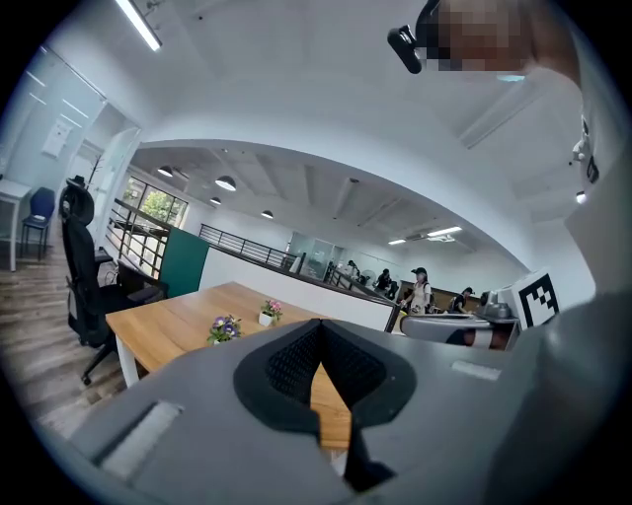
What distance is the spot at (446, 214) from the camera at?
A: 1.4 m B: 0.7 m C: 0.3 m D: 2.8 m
A
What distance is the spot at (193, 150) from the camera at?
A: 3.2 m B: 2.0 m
A
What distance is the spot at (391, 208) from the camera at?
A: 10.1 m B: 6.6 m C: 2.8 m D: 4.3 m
D
